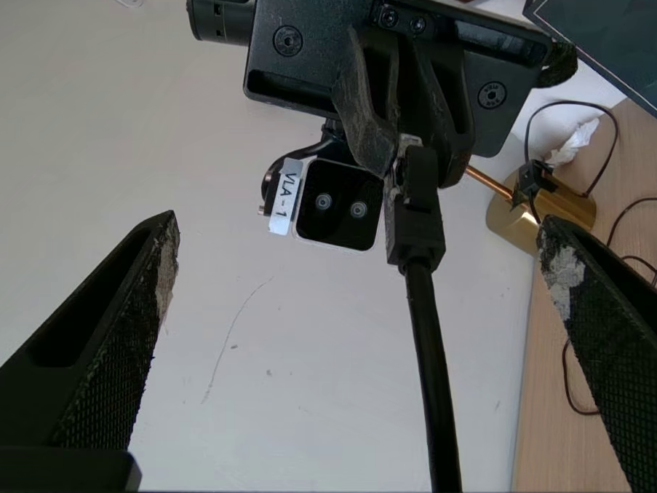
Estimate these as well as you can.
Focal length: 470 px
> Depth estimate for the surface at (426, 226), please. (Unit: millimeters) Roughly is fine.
105
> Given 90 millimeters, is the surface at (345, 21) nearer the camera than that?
No
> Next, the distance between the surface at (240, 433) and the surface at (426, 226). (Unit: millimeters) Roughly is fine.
427
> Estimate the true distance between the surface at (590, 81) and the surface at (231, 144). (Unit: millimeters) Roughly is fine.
598
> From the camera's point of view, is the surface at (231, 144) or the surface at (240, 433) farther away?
surface at (231, 144)
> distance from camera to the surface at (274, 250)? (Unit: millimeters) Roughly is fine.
581
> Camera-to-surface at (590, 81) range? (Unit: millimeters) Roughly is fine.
783
